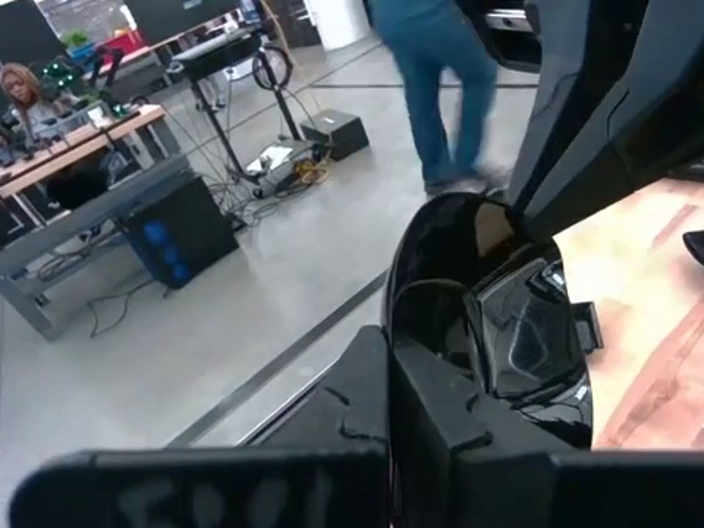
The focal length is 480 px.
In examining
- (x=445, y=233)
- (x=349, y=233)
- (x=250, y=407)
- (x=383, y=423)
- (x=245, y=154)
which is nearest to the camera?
(x=383, y=423)

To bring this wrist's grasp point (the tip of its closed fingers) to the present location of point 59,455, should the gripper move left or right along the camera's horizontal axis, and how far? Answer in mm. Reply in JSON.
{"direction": "left", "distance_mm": 1185}

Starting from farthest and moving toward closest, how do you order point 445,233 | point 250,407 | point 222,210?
point 222,210, point 250,407, point 445,233

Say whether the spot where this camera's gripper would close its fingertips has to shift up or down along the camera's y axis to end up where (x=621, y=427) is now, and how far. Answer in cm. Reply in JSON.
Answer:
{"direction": "down", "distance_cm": 10.9}

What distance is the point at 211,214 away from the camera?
2.731 m

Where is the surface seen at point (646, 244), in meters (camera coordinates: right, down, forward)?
(0.325, -0.022, 0.524)

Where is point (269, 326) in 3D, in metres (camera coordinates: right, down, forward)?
(-0.378, 0.284, 2.163)

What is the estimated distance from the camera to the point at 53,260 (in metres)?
3.000

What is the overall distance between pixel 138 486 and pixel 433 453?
45mm

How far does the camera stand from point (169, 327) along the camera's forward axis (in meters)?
2.441

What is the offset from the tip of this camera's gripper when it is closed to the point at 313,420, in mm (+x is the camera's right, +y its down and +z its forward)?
(-15, 1, -44)

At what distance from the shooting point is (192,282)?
274.0 cm

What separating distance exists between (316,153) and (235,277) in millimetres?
1244

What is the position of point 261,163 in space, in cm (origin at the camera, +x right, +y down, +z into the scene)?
(-65.4, -72.7, 344.2)

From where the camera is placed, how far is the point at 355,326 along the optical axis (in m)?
1.963

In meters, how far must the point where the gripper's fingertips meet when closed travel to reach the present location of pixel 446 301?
0.038

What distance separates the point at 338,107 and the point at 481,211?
170.53 inches

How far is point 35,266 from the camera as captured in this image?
9.903 ft

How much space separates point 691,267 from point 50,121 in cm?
316.5

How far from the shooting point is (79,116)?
9.074ft

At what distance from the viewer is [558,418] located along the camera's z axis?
142mm

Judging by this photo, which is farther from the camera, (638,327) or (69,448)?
(69,448)

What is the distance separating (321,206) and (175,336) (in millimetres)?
1171

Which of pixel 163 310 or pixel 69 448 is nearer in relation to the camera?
pixel 69 448

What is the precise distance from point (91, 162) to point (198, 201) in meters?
0.715

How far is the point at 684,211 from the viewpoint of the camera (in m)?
0.543

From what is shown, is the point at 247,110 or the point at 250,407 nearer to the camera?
the point at 250,407
